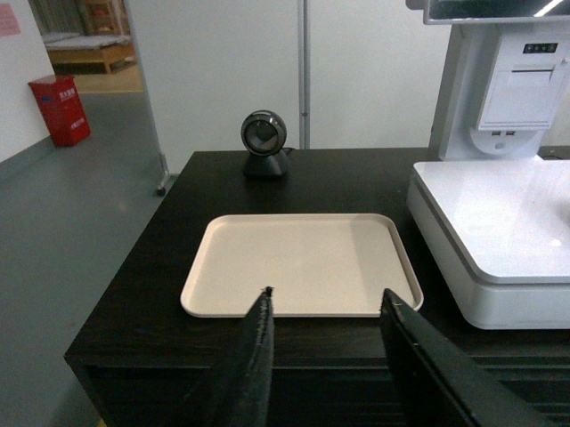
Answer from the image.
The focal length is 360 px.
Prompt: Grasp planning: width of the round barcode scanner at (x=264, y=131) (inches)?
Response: I'd estimate 3.1 in.

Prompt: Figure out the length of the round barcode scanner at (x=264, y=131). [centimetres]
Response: It's 13.3 cm long.

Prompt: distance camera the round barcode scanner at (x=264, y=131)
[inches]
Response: About 27.9 in.

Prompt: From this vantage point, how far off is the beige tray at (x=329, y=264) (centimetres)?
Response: Looks like 51.2 cm.

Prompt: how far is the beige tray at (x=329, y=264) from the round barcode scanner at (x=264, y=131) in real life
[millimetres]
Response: About 331 mm, straight-line.

